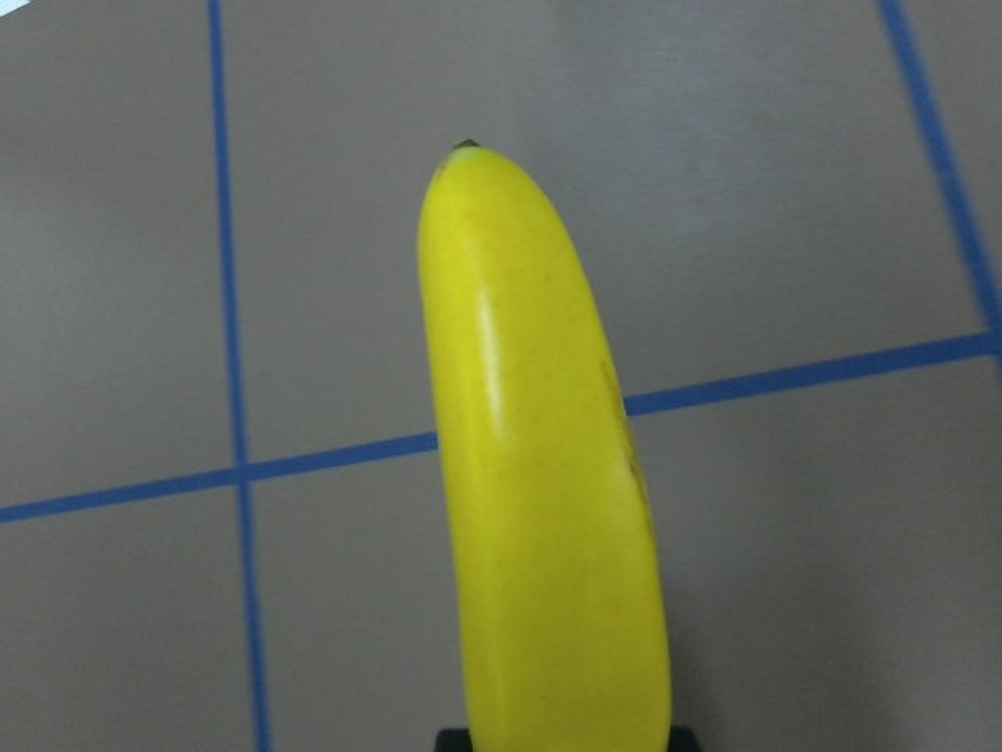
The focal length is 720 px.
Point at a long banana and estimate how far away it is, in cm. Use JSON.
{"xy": [561, 611], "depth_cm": 12.1}
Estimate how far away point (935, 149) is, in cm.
34.2
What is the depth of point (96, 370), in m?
0.489
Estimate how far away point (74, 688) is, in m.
0.451
